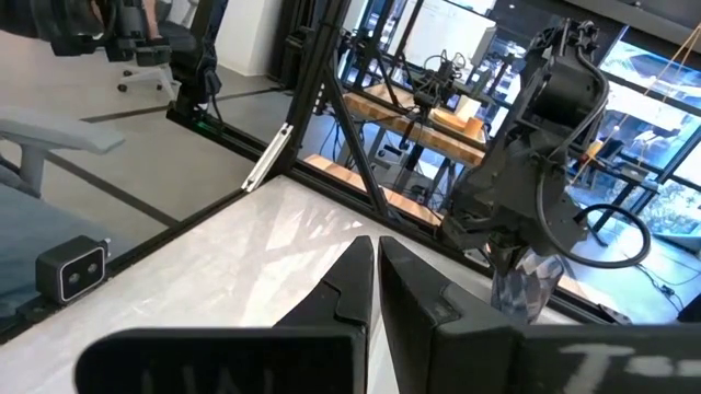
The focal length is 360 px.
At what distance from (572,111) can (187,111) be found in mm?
702

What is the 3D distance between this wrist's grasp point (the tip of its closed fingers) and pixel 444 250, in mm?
601

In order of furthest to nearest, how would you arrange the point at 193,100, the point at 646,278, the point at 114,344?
the point at 646,278
the point at 193,100
the point at 114,344

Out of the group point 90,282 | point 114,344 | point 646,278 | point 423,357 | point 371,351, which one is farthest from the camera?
point 646,278

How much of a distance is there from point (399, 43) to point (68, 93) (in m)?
2.488

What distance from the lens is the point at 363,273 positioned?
79mm

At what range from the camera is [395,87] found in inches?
81.74

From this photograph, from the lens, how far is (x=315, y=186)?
71.5cm

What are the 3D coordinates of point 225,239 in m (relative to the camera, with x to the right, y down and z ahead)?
(-0.171, 0.060, 0.493)

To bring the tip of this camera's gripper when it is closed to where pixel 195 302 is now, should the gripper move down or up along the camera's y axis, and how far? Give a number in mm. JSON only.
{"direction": "down", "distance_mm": 98}

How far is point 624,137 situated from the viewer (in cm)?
417.1

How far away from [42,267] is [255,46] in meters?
4.513

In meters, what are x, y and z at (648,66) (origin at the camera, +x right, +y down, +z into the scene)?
(3.366, -1.456, 3.945)

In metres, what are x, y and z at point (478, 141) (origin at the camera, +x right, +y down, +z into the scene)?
(0.613, -0.258, 1.682)

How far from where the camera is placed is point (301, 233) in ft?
1.879

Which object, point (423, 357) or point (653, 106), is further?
point (653, 106)

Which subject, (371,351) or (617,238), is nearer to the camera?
(371,351)

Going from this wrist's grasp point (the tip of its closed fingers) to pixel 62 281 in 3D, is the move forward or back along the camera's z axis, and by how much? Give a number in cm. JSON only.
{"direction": "forward", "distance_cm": 20.4}

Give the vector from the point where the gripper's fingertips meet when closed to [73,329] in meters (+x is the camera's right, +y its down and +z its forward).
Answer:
(-0.256, 0.101, 0.206)

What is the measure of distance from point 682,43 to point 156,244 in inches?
211.47

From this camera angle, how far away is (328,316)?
61 millimetres

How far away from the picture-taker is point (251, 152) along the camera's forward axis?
73.2 cm

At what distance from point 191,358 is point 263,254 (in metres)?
0.475

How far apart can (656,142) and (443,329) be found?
5430 mm

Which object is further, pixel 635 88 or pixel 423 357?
pixel 635 88

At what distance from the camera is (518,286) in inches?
19.65

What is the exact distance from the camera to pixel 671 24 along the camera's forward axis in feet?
12.399
